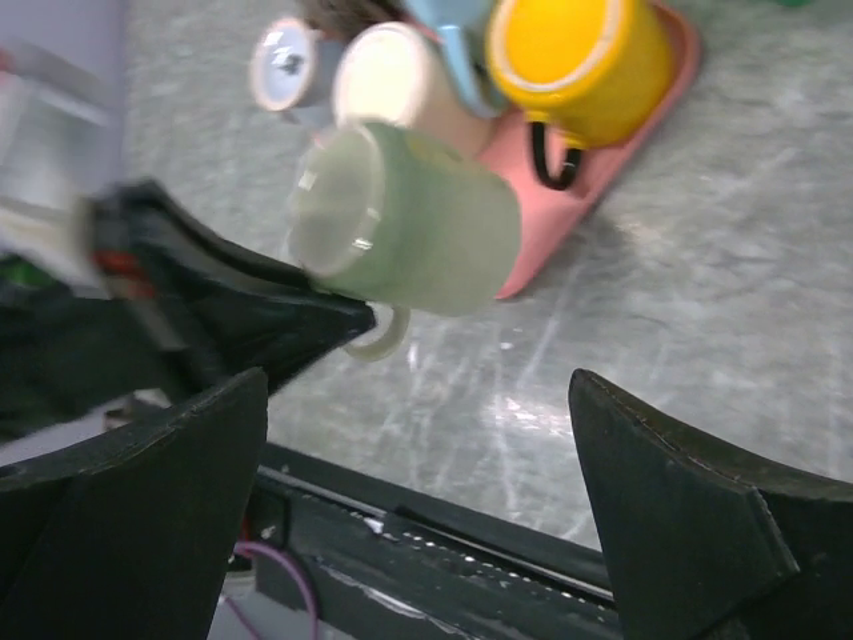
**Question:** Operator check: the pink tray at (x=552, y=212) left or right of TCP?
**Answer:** right

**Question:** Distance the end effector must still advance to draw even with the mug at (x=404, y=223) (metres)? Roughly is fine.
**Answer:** 0.09

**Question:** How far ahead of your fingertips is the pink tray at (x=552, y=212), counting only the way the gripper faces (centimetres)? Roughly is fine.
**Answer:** 21

